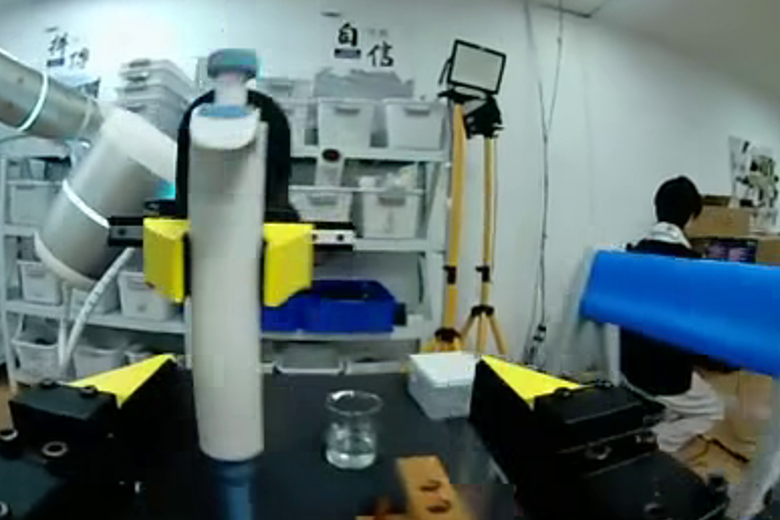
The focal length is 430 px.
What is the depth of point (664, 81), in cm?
260.6
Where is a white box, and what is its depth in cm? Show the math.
Position in the image: (345, 119)
Edge pixels: (317, 124), (371, 124)
Size in the image = 371 - 317 = 54 px
Physical size: about 25.4 cm
Distance = focal length * physical size / size in the image = 430 * 25.4 / 54 = 202.3 cm
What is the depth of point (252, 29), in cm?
243.5
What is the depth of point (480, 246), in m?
2.429
